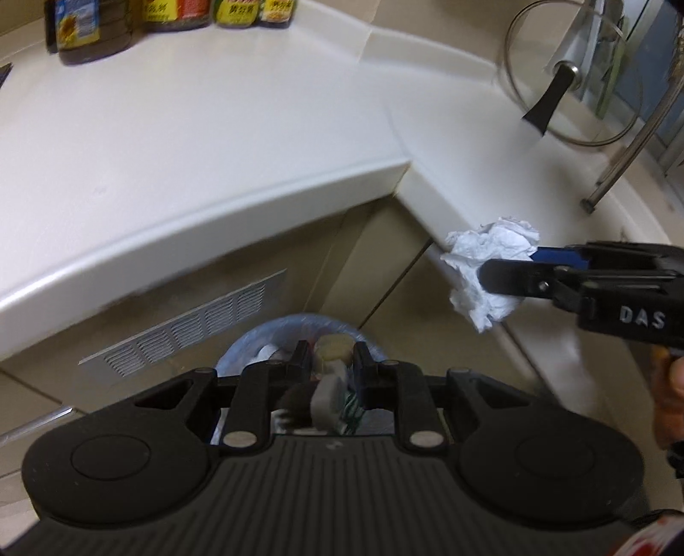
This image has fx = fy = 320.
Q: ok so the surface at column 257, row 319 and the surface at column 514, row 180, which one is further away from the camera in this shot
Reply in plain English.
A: The surface at column 257, row 319 is the farther one.
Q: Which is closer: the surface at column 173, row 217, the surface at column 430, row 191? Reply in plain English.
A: That's the surface at column 173, row 217.
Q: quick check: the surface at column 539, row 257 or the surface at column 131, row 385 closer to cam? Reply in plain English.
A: The surface at column 539, row 257, by the look of it.
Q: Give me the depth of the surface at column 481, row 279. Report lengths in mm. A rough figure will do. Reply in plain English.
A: Its depth is about 149 millimeters.
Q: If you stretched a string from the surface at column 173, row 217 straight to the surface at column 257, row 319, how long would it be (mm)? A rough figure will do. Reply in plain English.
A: approx 247 millimeters
